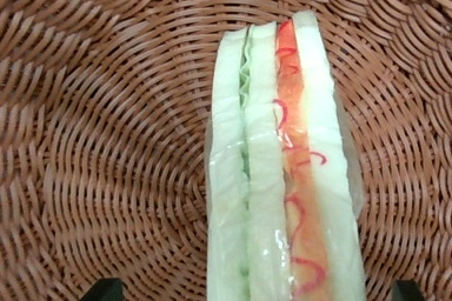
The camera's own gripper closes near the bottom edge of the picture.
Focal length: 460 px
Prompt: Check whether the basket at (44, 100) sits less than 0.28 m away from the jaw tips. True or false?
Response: true

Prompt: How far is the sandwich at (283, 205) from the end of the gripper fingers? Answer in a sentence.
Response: Distance from the claw tips to the sandwich at (283, 205) is estimated at 0.04 m.

